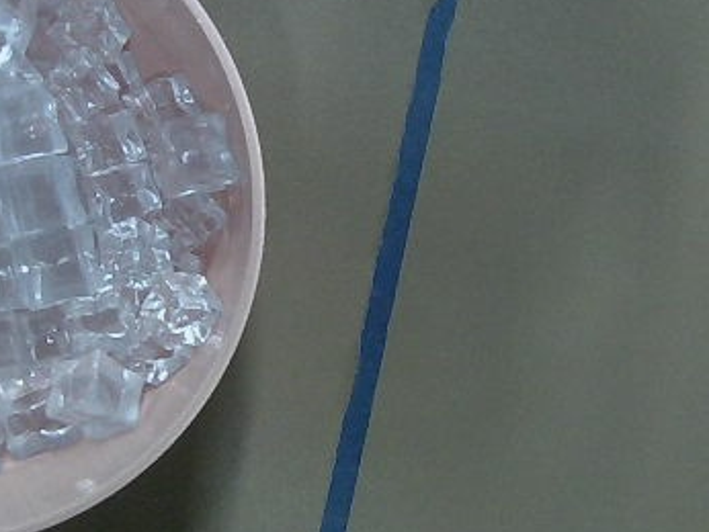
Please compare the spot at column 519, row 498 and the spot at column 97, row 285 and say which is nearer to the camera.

The spot at column 97, row 285.

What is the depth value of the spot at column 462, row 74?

37.0 cm.

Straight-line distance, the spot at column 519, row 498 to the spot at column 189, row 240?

16.4 cm.

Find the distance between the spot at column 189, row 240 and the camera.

32.3 cm.

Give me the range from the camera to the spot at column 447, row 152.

37.0 cm.

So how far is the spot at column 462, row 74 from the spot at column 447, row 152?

3.1 cm.

